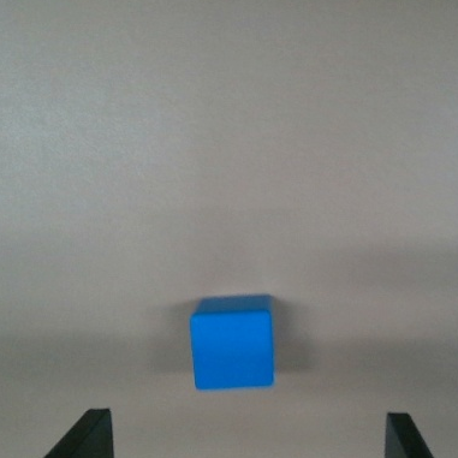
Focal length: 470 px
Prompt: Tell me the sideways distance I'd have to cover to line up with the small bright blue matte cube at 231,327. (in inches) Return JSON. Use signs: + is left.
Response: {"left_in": 0.8}

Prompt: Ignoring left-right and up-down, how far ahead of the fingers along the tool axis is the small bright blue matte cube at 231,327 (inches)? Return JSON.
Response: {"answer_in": 4.8}

